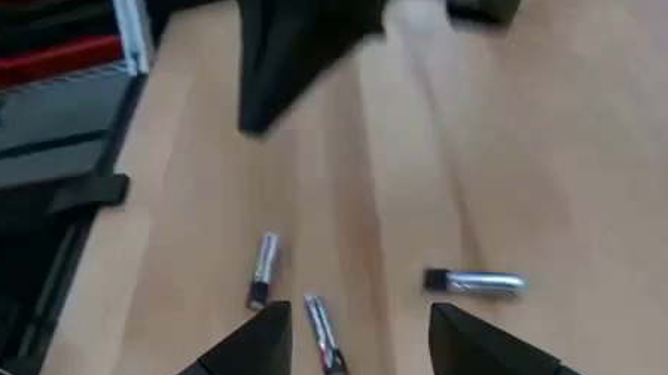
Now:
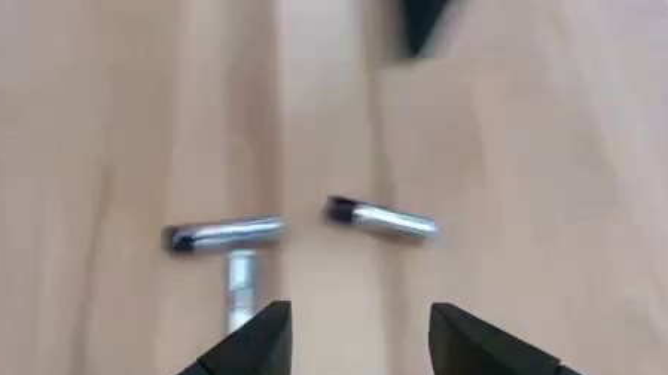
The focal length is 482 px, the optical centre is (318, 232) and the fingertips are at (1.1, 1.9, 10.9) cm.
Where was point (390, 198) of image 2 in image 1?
[480, 265]
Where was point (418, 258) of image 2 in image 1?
[512, 312]
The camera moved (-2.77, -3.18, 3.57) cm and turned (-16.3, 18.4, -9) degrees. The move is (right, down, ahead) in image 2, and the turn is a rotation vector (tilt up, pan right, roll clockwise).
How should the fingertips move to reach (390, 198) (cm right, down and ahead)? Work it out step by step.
Same point in image 1: (480, 265)
Lens distortion: small
With the camera's turn undone = (480, 265) rotated by (16.3, -18.4, 9) degrees = (324, 140)
Shift in x = 324 − 390 = -66 px
Pixels from centre = 324 − 318 = 6 px
Depth = (focal length × move right − pixels from centre × move ahead) ÷ shift = (482 × (-2.77) − 6 × 3.57) ÷ (-66) = (-1335.14 − 21.42) ÷ (-66) = -1356.56 ÷ (-66) = 20.6 cm
Right of the camera = (x − centre x) × depth ÷ focal length = (390 − 318) × 20.6 ÷ 482 = 3.1 cm
Down from the camera = (y − centre y) × depth ÷ focal length = (198 − 232) × 20.6 ÷ 482 = -1.5 cm
From the fingertips = (right, down, depth) − fingertips = (3.1, -1.5, 20.6) − (1.1, 1.9, 10.9) = (2.0, -3.4, 9.7) cm
Would the fingertips close on that exact spot? no
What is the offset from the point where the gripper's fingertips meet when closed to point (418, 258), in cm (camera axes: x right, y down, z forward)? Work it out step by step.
Same point in image 1: (512, 312)
Lens distortion: small
With the camera's turn undone = (512, 312) rotated by (16.3, -18.4, 9) degrees = (343, 188)
Shift in x = 343 − 418 = -75 px
Pixels from centre = 343 − 318 = 25 px
Depth = (focal length × move right − pixels from centre × move ahead) ÷ shift = (482 × (-2.77) − 25 × 3.57) ÷ (-75) = (-1335.14 − 89.25) ÷ (-75) = -1424.39 ÷ (-75) = 19.0 cm
Right of the camera = (x − centre x) × depth ÷ focal length = (418 − 318) × 19.0 ÷ 482 = 3.9 cm
Down from the camera = (y − centre y) × depth ÷ focal length = (258 − 232) × 19.0 ÷ 482 = 1.0 cm
From the fingertips = (right, down, depth) − fingertips = (3.9, 1.0, 19.0) − (1.1, 1.9, 10.9) = (2.8, -0.9, 8.1) cm
Would the fingertips close on that exact spot? no
